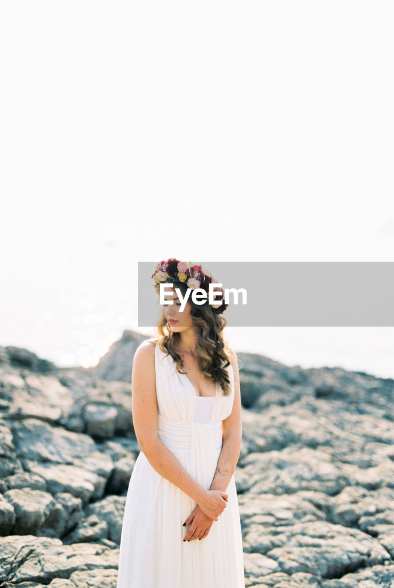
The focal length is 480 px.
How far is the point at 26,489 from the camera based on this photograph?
14.3 ft

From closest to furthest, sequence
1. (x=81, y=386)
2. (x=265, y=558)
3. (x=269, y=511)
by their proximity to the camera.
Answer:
1. (x=265, y=558)
2. (x=269, y=511)
3. (x=81, y=386)

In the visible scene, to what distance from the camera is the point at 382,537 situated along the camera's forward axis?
4508mm

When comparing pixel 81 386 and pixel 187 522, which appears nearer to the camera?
pixel 187 522

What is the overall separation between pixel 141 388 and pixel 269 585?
2146mm

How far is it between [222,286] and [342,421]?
5.06 m

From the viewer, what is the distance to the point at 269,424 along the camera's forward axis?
7184 millimetres

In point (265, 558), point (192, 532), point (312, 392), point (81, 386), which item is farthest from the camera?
point (312, 392)

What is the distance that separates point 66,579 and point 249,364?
20.4 feet

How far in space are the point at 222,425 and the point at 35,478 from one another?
7.68ft

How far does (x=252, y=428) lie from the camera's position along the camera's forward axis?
6949 mm

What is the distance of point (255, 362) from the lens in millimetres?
9625

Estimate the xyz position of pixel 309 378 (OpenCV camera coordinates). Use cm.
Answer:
(222, 166, 952)

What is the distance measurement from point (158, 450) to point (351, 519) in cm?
306

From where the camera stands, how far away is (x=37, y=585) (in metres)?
3.32

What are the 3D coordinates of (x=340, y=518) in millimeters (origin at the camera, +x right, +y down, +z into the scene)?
(1464, 2281, 4902)

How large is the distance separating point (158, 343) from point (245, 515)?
282 cm

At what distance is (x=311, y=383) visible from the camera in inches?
367

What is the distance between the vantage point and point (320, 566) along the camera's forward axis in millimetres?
4059

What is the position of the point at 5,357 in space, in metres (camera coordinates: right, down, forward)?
(-2.95, 0.98, 7.45)

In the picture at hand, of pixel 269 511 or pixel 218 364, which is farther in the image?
pixel 269 511

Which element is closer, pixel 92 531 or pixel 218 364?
pixel 218 364

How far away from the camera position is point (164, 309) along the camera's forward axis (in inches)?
122
